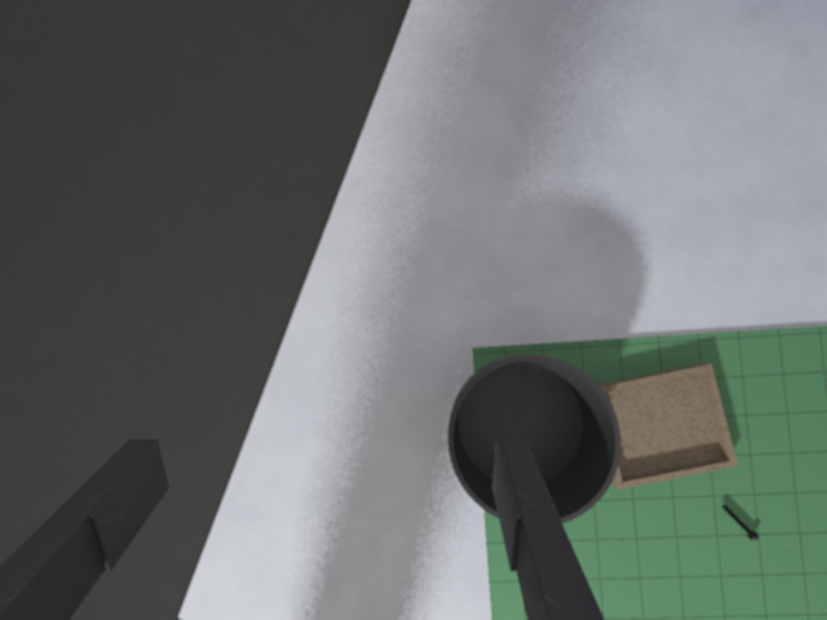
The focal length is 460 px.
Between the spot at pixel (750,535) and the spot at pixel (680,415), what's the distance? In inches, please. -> 4.0 in
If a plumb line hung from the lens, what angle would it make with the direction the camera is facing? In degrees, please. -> 5°
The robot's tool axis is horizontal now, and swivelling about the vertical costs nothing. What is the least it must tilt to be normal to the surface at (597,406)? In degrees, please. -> 3°
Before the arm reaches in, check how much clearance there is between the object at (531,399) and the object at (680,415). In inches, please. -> 0.3 in
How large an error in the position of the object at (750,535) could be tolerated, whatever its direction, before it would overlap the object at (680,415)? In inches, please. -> 1.2 in
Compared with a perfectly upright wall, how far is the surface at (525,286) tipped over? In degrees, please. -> 90°
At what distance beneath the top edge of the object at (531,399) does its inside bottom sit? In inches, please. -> 2.3 in
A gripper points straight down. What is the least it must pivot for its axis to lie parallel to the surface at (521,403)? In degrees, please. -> 90°
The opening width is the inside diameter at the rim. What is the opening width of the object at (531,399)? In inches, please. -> 4.2 in
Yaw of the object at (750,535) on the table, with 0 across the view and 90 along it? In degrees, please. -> 46°
